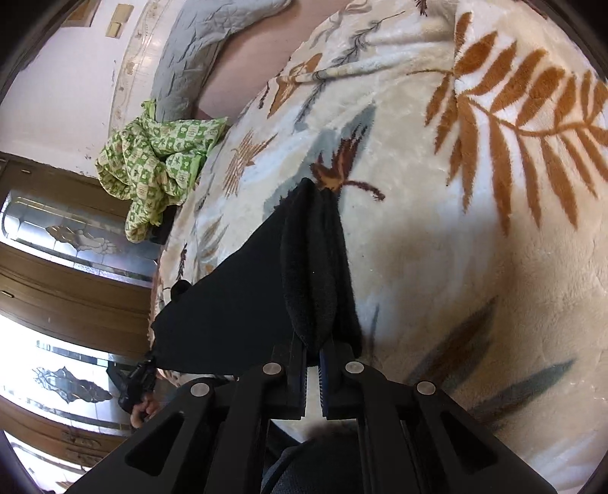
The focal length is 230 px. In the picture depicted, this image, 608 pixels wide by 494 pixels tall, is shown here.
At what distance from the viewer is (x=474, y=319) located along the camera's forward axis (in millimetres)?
74

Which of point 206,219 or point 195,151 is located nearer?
point 206,219

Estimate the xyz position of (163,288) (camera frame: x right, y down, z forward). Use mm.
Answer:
(-387, 74, 529)

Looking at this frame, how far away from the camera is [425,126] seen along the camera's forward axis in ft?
0.361

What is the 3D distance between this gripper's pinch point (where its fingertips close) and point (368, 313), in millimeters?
33

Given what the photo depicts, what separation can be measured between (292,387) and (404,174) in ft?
0.389

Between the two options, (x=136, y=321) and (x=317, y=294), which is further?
(x=136, y=321)

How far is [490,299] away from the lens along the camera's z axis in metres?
0.070

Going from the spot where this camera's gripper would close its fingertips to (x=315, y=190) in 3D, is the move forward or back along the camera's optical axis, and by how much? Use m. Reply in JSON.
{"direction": "forward", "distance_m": 0.032}

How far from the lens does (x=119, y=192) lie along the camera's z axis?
2.264ft

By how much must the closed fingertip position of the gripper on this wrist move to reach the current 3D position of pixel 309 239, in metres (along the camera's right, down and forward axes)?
(-0.001, -0.049, 0.006)

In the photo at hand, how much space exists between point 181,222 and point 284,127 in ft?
1.445

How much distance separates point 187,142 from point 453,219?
0.706m

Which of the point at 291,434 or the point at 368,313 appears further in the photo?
the point at 291,434

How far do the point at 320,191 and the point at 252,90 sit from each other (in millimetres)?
559

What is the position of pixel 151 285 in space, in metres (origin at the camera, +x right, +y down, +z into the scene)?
(-1.014, 0.154, 1.247)

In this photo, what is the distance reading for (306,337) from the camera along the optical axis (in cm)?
9.9

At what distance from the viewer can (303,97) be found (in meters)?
0.254

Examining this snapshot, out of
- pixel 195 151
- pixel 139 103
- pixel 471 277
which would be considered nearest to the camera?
pixel 471 277

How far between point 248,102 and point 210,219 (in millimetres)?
415

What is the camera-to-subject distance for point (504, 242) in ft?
0.219

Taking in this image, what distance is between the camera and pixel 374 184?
0.440 ft

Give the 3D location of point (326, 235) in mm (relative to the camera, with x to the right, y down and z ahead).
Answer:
(10, -16, 143)

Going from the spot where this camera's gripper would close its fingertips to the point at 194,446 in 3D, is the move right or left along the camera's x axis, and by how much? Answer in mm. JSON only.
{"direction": "left", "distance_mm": 32}

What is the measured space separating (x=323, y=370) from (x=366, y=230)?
83mm

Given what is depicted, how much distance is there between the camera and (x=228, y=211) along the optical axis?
318mm

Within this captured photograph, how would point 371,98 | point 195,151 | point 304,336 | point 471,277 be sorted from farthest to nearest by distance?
point 195,151, point 371,98, point 304,336, point 471,277
